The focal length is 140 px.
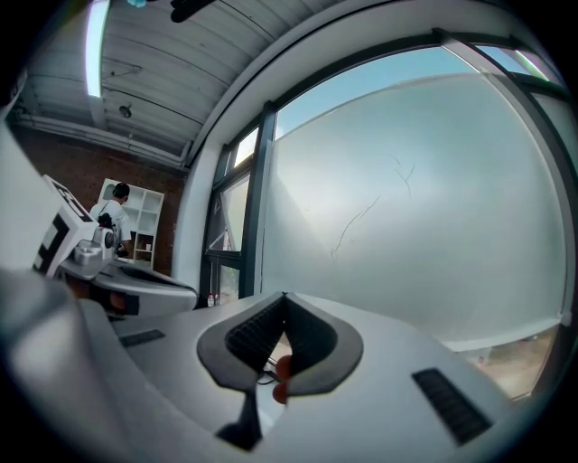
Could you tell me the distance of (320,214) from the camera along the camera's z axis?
25.36 inches

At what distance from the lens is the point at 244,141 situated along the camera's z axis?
1.57 meters

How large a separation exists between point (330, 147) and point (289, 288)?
79.4 centimetres

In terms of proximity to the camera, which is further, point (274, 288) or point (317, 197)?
point (274, 288)

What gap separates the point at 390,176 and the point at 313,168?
39.6 cm

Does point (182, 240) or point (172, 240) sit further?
point (172, 240)

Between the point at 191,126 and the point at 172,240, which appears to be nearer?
the point at 191,126

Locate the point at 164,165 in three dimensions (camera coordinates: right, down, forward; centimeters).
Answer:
(-221.8, -111.4, 186.3)

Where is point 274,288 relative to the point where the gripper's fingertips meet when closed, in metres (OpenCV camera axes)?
(-0.067, 0.319, 0.655)

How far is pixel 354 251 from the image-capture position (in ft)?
1.67

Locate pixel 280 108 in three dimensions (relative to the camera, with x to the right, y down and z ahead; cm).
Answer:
(-6.1, -119.0, 111.9)

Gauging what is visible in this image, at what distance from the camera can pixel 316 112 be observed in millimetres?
783

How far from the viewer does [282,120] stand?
104.5 cm

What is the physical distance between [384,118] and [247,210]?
935 mm

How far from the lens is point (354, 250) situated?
510 mm

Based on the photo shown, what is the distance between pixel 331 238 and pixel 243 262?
1.798 ft

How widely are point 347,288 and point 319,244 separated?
22.6cm

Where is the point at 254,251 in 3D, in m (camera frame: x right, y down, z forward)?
(-0.204, 0.162, 0.836)

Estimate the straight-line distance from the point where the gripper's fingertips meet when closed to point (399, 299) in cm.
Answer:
52.0

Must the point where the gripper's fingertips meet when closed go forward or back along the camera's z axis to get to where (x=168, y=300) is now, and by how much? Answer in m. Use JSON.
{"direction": "back", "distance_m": 0.019}

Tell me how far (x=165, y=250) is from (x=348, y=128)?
2.86 meters

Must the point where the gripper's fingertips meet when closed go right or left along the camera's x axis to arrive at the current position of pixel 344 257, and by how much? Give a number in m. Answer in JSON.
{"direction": "right", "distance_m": 0.247}

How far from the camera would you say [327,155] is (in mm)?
671

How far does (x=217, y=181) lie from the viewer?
5.211 feet

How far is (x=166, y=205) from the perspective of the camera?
1.92m

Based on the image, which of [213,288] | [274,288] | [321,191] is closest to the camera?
[321,191]

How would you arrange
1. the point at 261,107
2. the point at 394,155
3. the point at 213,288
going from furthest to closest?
1. the point at 213,288
2. the point at 261,107
3. the point at 394,155
